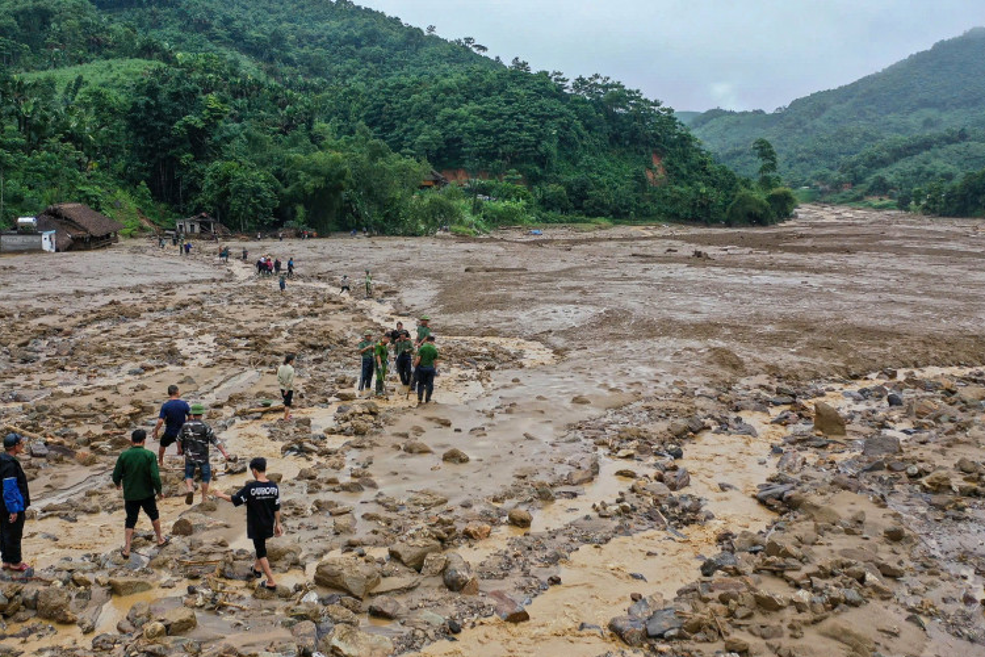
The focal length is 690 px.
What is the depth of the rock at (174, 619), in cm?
614.8
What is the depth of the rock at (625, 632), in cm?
647.7
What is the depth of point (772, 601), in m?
6.711
